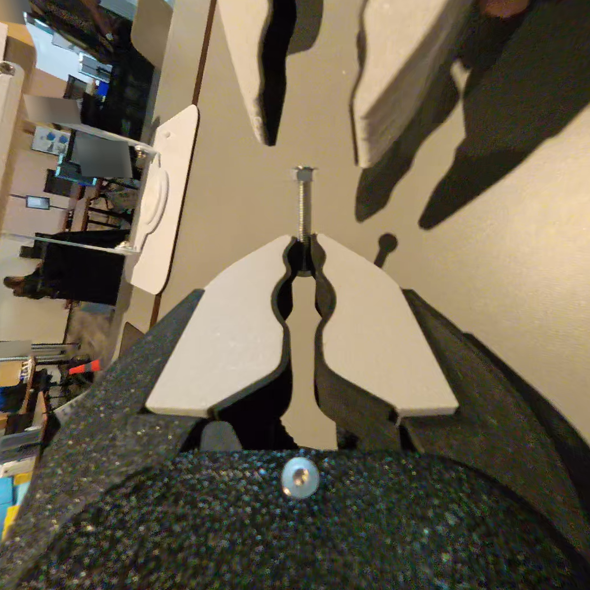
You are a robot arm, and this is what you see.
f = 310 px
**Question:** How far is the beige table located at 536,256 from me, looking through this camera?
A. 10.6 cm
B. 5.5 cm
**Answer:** A

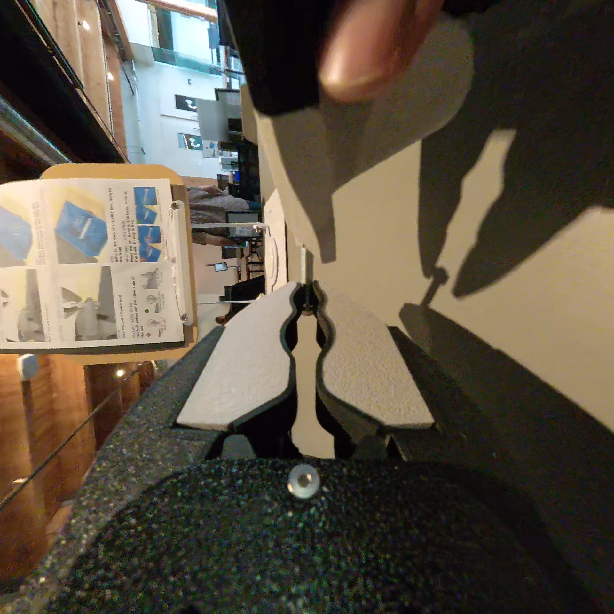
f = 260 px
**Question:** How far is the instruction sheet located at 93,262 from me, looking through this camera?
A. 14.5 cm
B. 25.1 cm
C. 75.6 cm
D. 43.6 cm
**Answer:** D

